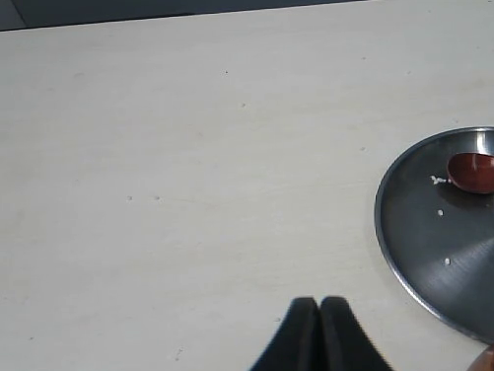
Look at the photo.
Operator: Am I to the right of the reddish wooden spoon at pixel 477,173, meaning I should slide left? Reply YES or NO.
Robot: NO
Operator: The reddish wooden spoon at pixel 477,173: how far in front of the fingers, along the direction the hand points in millimetres? Digits only.
Robot: 285
